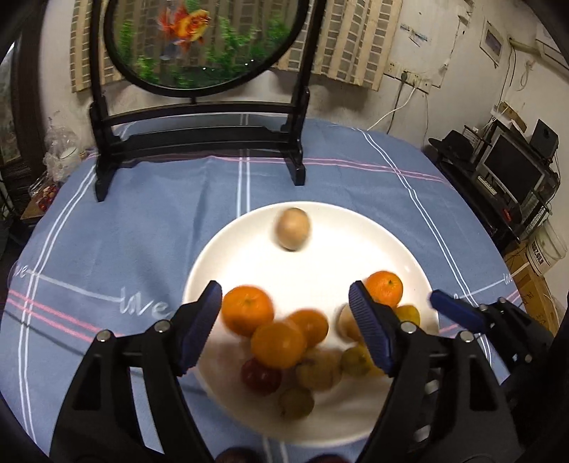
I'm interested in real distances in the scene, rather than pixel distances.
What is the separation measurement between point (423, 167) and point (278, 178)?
382mm

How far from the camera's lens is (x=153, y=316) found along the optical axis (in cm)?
15.9

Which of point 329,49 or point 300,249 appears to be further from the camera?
point 329,49

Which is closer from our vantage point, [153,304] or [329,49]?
[153,304]

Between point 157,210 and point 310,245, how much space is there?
20.4 cm

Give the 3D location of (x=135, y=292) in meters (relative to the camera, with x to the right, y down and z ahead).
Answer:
(-0.147, 0.065, 0.172)

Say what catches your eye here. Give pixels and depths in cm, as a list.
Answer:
- white plate (356, 249): 25.5 cm
- round goldfish panel (200, 50): 21.8 cm
- dark red fruit (260, 376): 13.1 cm
- tan round fruit (292, 229): 22.5 cm

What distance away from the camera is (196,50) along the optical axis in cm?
21.5

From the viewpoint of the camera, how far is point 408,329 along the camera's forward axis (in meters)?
0.070

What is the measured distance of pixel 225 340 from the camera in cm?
16.7

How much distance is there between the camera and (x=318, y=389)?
13.1 cm

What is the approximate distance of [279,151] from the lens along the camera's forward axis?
1.364ft

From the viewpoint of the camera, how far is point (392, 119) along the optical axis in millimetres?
954

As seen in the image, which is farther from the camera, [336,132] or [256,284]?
[336,132]

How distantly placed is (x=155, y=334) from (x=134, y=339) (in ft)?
0.043

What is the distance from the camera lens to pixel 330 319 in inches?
7.85

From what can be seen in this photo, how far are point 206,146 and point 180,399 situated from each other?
35.8cm

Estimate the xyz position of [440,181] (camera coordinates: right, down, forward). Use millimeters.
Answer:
(387, -109, 432)
